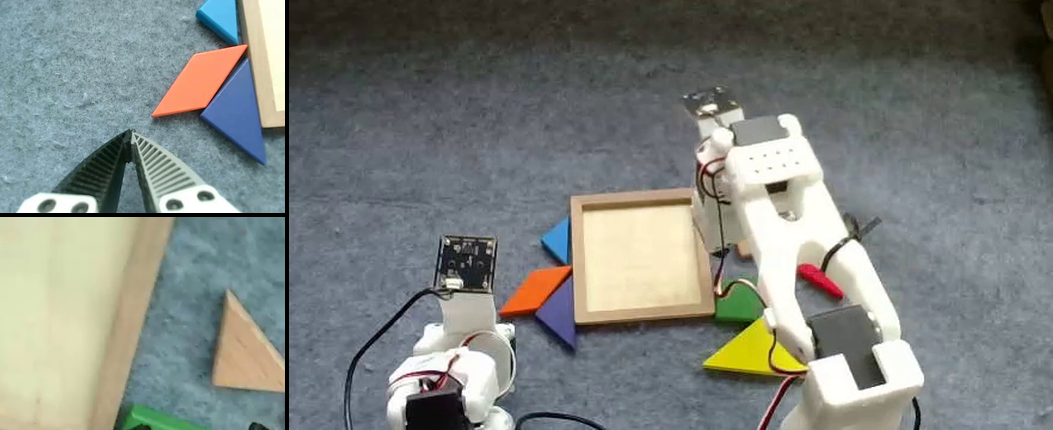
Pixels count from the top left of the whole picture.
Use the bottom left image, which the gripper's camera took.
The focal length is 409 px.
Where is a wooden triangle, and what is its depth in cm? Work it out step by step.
Location: (249, 361)
Edges: (213, 384), (268, 341)
Size in pixels = sqrt((268 - 213)^2 + (384 - 341)^2) = 70 px
Actual size ≈ 2.4 cm
Depth = focal length * actual size / size in pixels = 409 * 2.4 / 70 = 14.0 cm
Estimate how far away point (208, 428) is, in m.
0.163
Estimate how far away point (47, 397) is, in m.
0.156
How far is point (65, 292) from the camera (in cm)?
13.7
